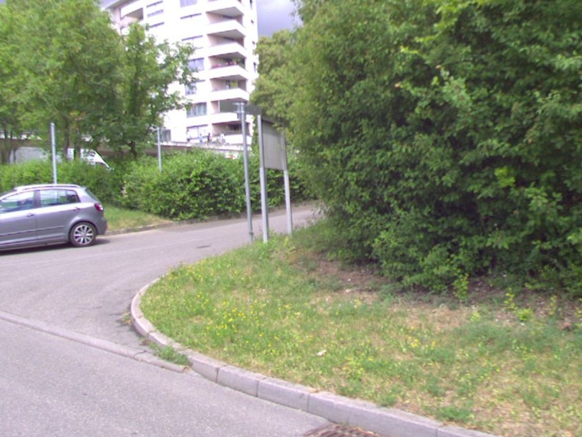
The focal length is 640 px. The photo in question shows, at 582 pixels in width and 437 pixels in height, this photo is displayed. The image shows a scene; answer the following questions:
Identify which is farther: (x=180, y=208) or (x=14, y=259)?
(x=180, y=208)

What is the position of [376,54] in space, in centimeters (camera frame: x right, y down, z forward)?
(82, -154, 609)

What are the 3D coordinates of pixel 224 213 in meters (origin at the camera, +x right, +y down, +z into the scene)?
(-2.22, -0.19, 21.42)

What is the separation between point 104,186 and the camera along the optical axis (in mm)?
22698

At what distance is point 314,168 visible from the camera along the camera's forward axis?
758 cm

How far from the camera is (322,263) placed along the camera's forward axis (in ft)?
28.1

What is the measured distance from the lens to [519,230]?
6.17m

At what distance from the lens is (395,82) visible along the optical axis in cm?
608

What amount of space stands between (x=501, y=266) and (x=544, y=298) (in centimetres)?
70

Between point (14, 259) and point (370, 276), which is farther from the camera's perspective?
point (14, 259)

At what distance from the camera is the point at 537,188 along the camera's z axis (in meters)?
5.74

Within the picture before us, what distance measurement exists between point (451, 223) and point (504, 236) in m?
0.61

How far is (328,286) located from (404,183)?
1.53 metres

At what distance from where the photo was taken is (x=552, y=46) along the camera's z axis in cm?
542

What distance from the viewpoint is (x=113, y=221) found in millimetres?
20043

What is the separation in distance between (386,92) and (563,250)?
246 centimetres

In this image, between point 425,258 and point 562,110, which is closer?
point 562,110

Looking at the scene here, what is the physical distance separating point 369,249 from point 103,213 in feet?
34.0

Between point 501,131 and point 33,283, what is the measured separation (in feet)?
28.8

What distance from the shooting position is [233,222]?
21746mm

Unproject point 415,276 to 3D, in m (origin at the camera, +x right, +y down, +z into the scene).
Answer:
(1.36, 0.61, 6.92)

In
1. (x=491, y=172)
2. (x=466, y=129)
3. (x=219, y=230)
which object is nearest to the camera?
(x=466, y=129)

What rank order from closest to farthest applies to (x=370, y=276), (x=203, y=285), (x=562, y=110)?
(x=562, y=110), (x=370, y=276), (x=203, y=285)
